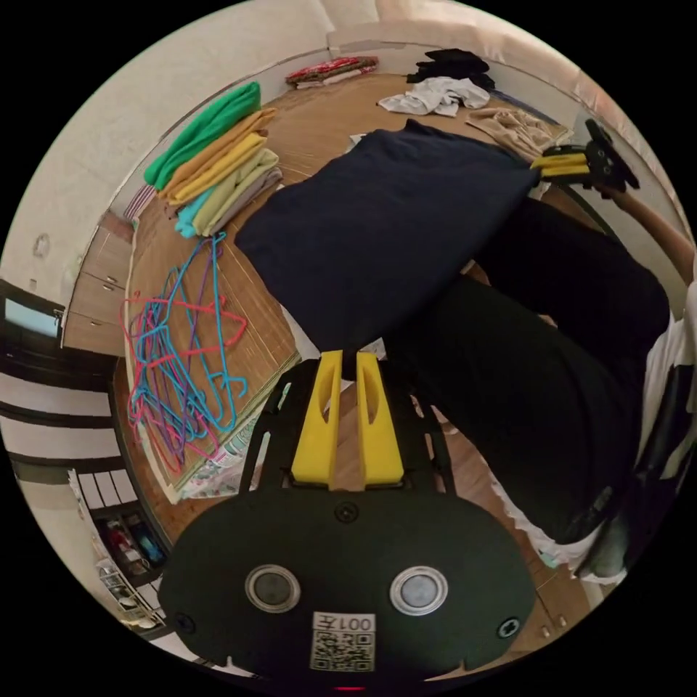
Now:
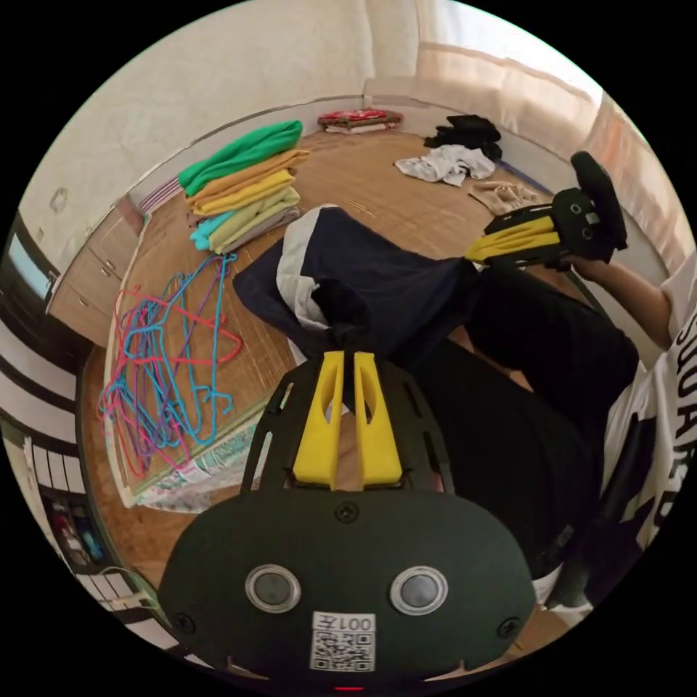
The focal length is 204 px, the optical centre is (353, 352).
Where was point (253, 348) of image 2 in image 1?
[258, 325]
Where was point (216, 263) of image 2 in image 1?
[207, 246]
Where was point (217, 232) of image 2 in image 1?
[199, 216]
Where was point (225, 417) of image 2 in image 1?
[243, 400]
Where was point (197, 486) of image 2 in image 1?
[233, 469]
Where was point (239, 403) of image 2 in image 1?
[253, 383]
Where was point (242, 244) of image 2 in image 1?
[229, 219]
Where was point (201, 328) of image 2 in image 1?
[204, 316]
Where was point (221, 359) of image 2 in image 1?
[229, 342]
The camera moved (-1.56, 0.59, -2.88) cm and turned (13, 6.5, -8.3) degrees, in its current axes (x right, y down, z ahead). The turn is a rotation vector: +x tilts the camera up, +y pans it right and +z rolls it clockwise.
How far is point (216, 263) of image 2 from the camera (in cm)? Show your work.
Match in image 1: (207, 246)
Lens distortion: too large to triangulate
Depth ~ 43.4 cm
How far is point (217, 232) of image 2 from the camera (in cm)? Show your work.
Match in image 1: (199, 216)
Lens distortion: too large to triangulate
Depth ~ 37.3 cm
